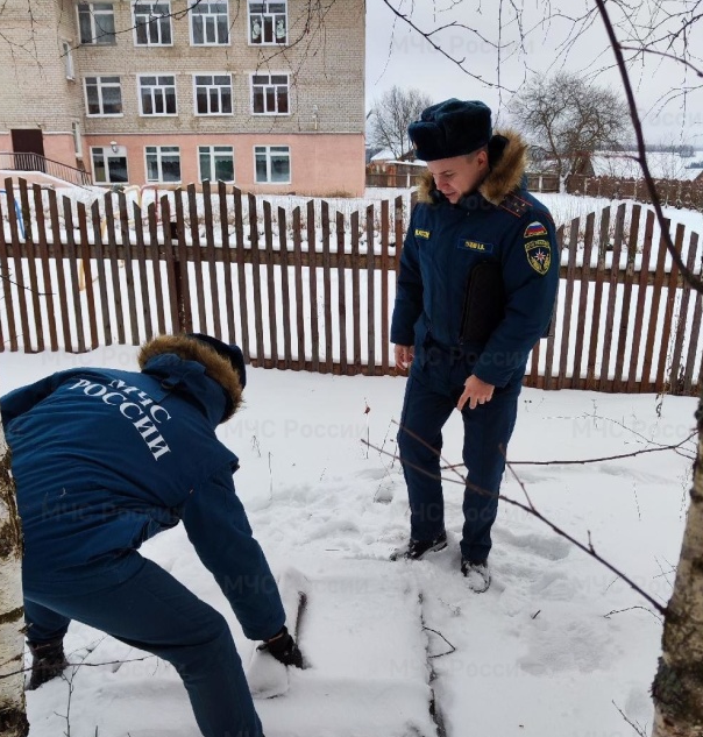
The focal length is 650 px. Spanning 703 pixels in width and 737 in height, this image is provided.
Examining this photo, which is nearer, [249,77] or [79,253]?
[79,253]

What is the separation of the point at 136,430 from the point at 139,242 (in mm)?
4605

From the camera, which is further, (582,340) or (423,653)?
(582,340)

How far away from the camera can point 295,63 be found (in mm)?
26877

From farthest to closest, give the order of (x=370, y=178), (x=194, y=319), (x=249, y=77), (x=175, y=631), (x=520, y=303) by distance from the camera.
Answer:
1. (x=370, y=178)
2. (x=249, y=77)
3. (x=194, y=319)
4. (x=520, y=303)
5. (x=175, y=631)

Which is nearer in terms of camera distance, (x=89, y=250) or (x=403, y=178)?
(x=89, y=250)

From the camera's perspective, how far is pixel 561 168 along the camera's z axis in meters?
18.4

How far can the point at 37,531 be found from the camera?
173 centimetres

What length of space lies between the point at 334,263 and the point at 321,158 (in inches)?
935

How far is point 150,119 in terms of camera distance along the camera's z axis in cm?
2867

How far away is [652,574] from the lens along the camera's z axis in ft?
10.2

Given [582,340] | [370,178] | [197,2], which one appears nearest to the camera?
[197,2]

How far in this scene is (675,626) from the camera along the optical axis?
1106mm

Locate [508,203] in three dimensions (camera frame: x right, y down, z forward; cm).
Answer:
(65, -68, 273)

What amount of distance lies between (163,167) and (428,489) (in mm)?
28992

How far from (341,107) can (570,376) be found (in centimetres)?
2442

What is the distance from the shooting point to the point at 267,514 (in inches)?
148

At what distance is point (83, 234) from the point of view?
6.50 meters

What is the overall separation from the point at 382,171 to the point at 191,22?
579 inches

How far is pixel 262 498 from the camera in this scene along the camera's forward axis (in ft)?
13.0

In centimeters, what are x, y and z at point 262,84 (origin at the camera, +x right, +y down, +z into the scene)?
(-375, -1193, 2785)

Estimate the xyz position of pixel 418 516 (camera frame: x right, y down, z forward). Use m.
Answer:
(0.33, 0.73, 3.19)

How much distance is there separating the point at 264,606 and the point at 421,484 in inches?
42.9
